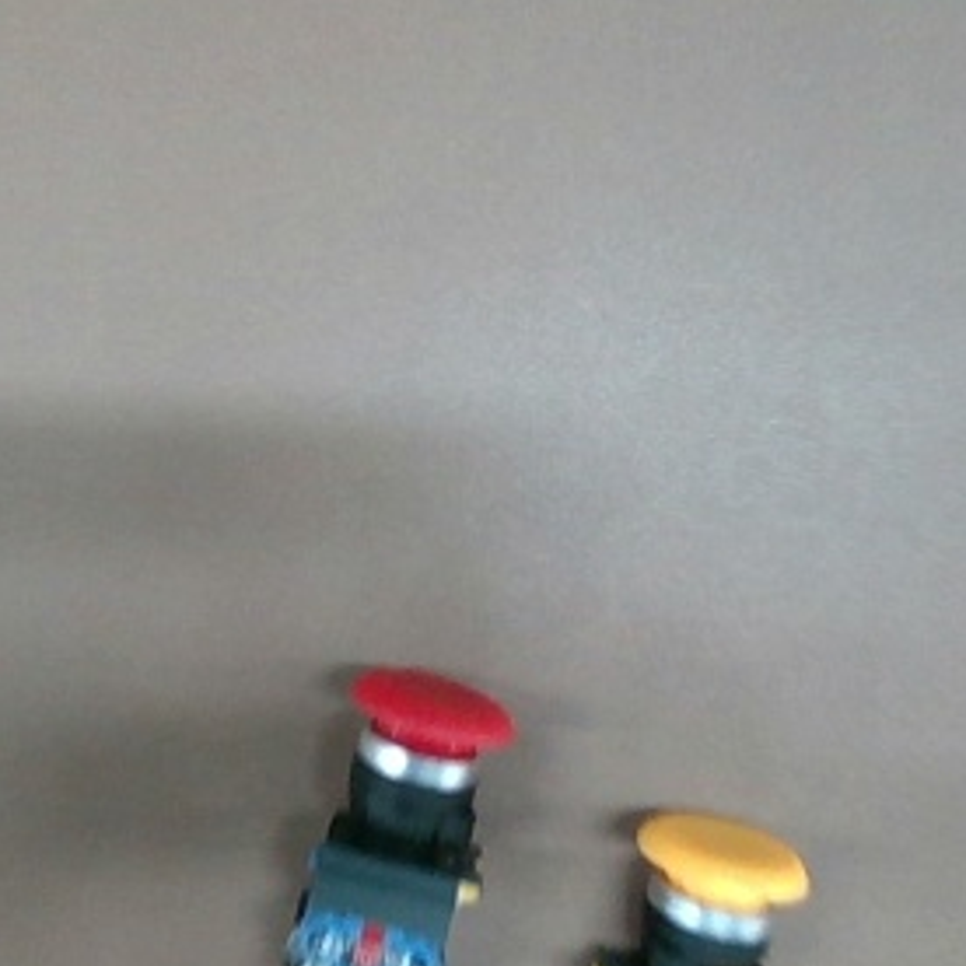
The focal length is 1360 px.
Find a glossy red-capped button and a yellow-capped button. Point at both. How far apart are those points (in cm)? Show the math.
Glossy red-capped button: at (428, 712), depth ~ 30.2 cm
Yellow-capped button: at (722, 862), depth ~ 30.0 cm
Offset across the image ~ 7.3 cm
Depth offset = 30.2 - 30.0 = 0.2 cm
Total distance = sqrt(offset across the image**2 + depth offset**2) = sqrt(7.3**2 + 0.2**2) = 7.3 cm
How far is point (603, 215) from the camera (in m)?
0.321
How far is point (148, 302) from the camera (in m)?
0.326
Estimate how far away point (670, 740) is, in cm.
32.7
